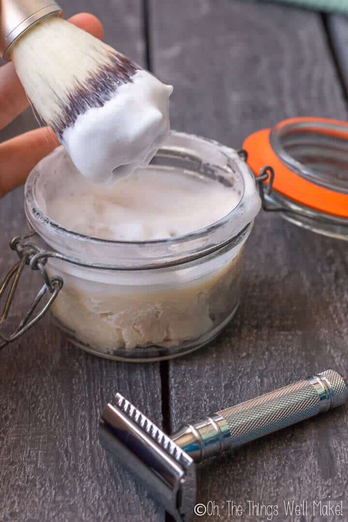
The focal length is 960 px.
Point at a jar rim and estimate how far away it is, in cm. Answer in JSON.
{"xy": [156, 245], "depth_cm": 34.7}
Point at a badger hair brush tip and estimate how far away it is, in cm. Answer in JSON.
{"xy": [93, 97], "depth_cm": 33.4}
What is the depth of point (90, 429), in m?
0.35
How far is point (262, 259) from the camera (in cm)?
43.8
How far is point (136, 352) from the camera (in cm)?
37.5
